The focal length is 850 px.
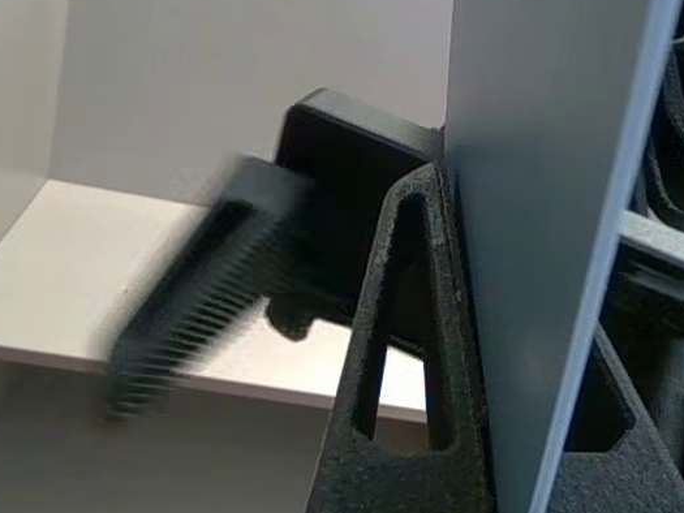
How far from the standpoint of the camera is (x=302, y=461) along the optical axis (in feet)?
4.57

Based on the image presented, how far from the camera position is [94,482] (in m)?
1.24

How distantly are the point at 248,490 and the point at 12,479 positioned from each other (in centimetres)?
33.3

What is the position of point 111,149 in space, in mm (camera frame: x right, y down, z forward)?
(-362, -169, 1339)

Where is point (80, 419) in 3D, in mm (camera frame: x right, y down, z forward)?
(-405, 251, 1334)

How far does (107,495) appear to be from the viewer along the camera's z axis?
122.4 cm

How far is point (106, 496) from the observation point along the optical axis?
1.22 metres

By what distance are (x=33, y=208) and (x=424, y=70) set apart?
0.61m

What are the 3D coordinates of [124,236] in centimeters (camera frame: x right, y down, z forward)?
(-31.1, -3.0, 122.2)

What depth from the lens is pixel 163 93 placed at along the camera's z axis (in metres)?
1.31

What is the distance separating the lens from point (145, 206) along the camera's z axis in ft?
4.36

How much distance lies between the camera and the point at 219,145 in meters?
1.34

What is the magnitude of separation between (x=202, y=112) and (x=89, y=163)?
19.6 centimetres

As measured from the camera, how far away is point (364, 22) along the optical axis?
50.45 inches

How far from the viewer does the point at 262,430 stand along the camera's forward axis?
143.6 cm
